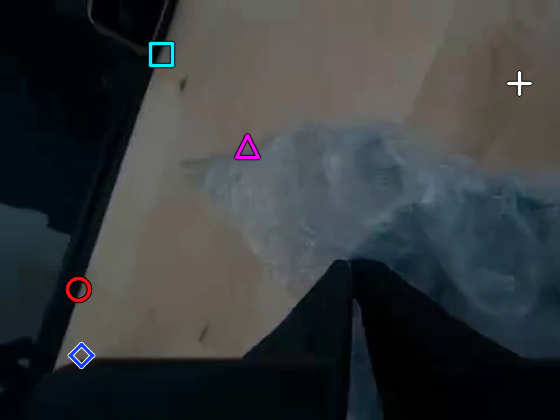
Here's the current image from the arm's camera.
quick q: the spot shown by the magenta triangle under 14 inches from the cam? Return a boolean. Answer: true
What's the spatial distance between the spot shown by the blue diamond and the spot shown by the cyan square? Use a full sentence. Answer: The spot shown by the blue diamond and the spot shown by the cyan square sit about 8.0 inches from each other.
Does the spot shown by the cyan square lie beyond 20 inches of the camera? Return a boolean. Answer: false
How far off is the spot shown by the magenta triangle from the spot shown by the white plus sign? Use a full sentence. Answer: From the spot shown by the white plus sign to the spot shown by the magenta triangle it is 5.7 inches.
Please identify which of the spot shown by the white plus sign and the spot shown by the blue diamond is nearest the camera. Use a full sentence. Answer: Checking the spot shown by the white plus sign against the spot shown by the blue diamond, the one with less depth is the spot shown by the white plus sign.
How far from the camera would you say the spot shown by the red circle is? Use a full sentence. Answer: The distance between the lens and the spot shown by the red circle is 10.4 inches.
